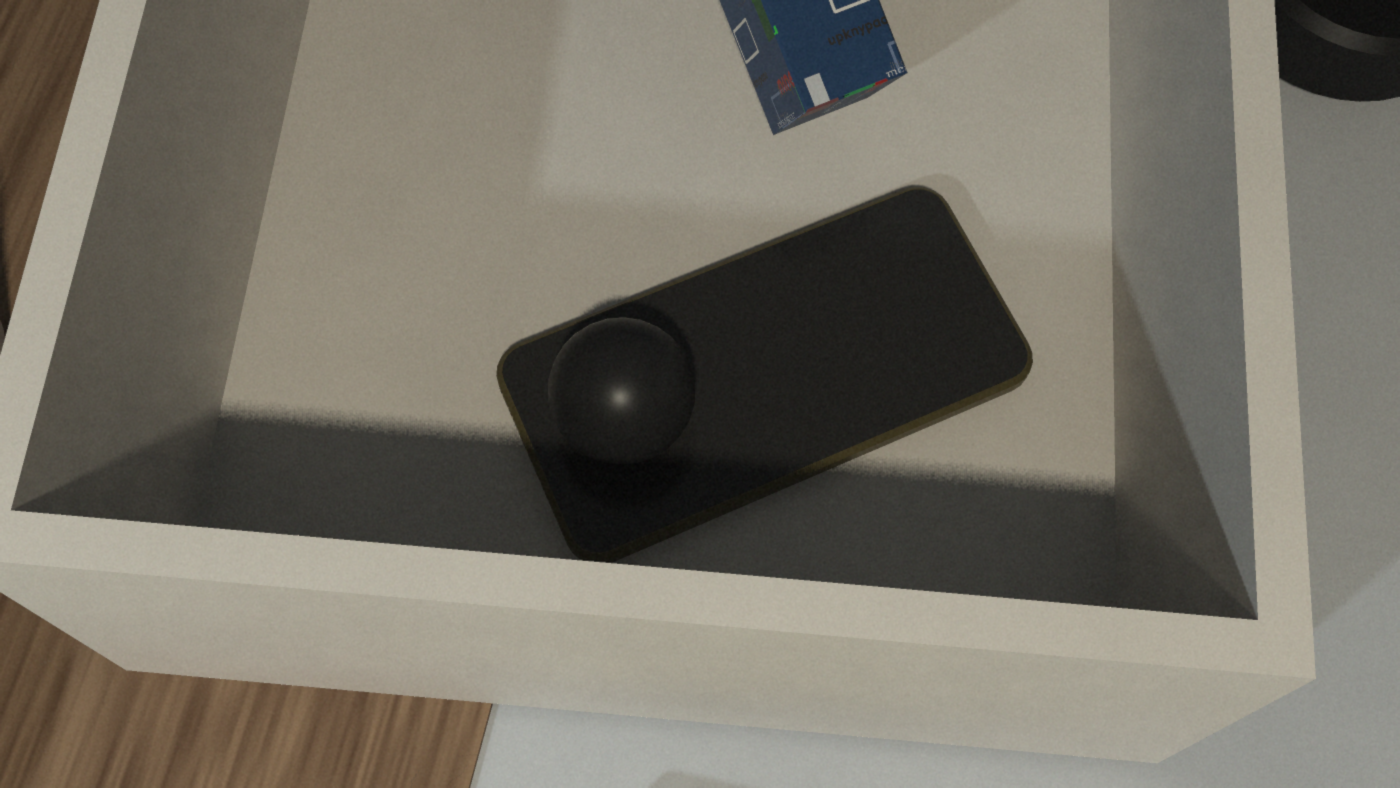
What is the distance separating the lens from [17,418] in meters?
0.352

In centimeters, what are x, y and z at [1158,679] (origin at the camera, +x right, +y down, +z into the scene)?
(10.3, 6.4, 34.7)

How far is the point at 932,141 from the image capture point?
0.517 meters

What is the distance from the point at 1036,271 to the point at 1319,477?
0.108m

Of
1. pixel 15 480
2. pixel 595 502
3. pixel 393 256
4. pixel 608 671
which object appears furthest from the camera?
pixel 393 256

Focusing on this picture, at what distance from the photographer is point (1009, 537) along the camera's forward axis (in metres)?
0.466

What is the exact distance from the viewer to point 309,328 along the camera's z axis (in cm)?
49.0

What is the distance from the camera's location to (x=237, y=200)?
0.478m

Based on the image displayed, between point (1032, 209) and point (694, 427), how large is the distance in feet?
0.450

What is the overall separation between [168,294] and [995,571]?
251 millimetres

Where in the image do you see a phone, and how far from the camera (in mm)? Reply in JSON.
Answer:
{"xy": [784, 369], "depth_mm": 477}

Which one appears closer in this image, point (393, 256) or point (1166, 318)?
point (1166, 318)

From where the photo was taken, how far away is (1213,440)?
380mm

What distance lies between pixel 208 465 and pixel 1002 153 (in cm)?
27.4

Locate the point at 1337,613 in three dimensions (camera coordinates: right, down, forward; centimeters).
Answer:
(19.1, 6.6, 46.5)

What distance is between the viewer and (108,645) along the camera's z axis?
16.48 inches

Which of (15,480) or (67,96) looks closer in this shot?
(15,480)

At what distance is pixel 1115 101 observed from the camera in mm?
516
